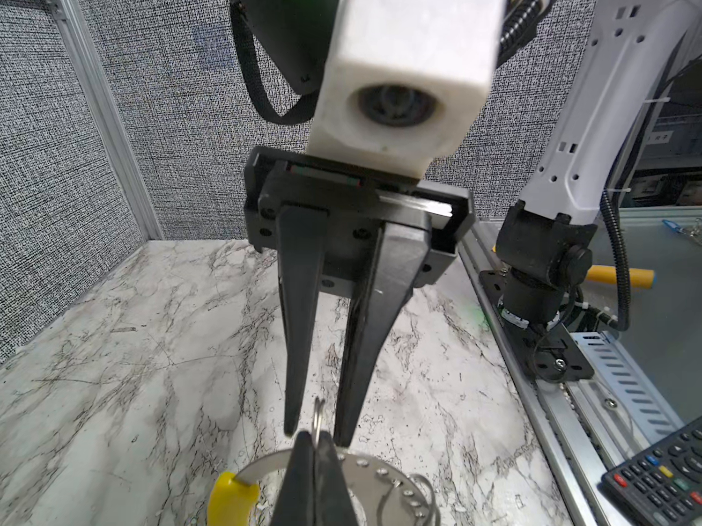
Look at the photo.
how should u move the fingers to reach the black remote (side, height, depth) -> Right 30.1 centimetres / down 17.0 centimetres / forward 9.6 centimetres
